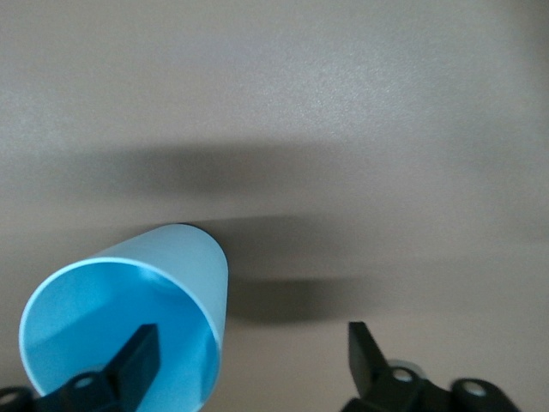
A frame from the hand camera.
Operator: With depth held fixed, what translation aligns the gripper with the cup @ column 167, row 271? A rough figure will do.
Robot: Move the gripper 32 millimeters left and 38 millimeters up.
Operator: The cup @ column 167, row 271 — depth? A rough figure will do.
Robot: Its depth is about 129 millimeters.
